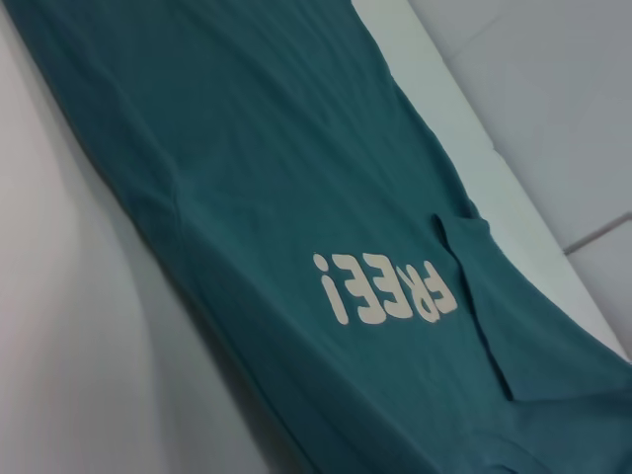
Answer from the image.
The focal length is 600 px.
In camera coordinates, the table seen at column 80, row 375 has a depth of 23 cm.
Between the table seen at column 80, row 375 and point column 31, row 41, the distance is 18 cm.
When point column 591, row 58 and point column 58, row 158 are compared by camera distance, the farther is point column 591, row 58.
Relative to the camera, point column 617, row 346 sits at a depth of 82 cm.
